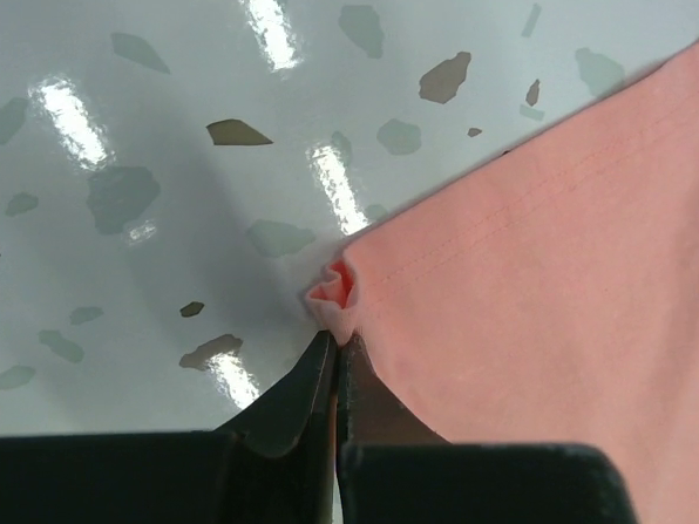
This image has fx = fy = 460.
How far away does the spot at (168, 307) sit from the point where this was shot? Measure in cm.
14.6

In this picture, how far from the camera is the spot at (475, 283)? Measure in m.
0.171

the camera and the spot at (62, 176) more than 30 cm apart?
No.

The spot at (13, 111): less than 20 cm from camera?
Yes.

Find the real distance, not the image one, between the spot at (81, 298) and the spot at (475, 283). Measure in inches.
5.2

